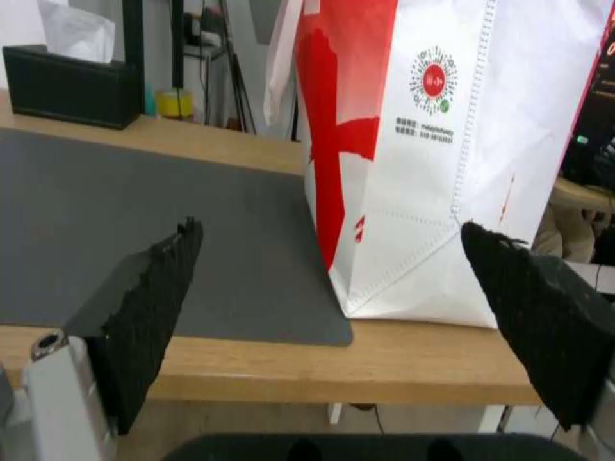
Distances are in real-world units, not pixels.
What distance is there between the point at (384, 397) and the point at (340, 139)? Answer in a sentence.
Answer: In the real scene, the point at (384, 397) and the point at (340, 139) are separated by 189 mm, point to point.
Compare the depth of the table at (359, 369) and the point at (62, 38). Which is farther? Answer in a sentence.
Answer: In this photo, of the table at (359, 369) and the point at (62, 38), the more distant one is the point at (62, 38).
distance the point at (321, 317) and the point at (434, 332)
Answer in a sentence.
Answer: Measured in 3D, the distance from the point at (321, 317) to the point at (434, 332) is 127 mm.
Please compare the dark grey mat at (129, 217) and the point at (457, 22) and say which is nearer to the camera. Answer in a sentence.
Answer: Of the dark grey mat at (129, 217) and the point at (457, 22), the lower depth value goes to the point at (457, 22).
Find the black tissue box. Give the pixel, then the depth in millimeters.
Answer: (70, 87), 623 mm
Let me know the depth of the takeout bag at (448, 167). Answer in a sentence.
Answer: Seen from the camera, the takeout bag at (448, 167) lies at a depth of 285 mm.
